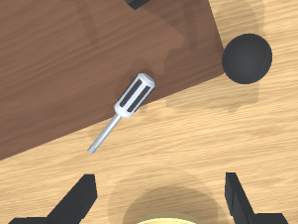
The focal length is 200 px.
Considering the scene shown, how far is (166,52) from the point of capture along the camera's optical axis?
199mm

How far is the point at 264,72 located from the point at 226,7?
74 mm

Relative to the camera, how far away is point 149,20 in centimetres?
19.5

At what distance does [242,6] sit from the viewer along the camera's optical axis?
17.6 centimetres

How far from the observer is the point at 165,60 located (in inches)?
7.92

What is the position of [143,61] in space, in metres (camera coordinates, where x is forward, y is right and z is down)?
(0.206, -0.002, -0.050)

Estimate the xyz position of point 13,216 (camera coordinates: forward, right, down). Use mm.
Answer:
(299, -170, 137)

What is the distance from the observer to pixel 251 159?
8.33 inches

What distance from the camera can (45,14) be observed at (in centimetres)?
21.5

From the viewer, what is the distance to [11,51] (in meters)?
0.232

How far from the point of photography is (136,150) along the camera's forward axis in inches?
9.35

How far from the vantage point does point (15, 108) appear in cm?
24.9

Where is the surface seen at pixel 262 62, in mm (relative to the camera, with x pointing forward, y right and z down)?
(145, 91, -39)
